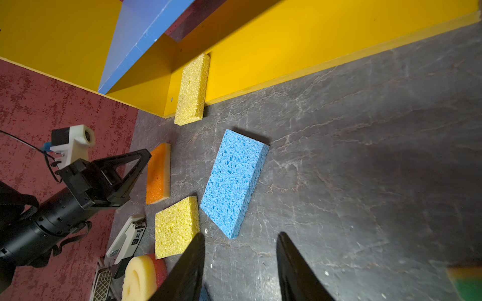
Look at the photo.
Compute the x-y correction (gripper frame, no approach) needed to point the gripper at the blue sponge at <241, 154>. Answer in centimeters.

right: 0.4 centimeters, down: 2.1 centimeters

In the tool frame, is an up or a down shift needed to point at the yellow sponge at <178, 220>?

down

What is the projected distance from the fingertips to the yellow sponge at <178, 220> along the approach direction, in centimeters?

14.2 centimeters

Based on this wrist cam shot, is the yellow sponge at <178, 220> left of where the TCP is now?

yep

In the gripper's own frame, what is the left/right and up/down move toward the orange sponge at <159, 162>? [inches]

left: 6.8 inches, down: 4.1 inches

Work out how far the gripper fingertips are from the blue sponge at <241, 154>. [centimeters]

13.8 centimeters

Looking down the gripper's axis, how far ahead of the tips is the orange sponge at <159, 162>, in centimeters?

25.4 centimeters

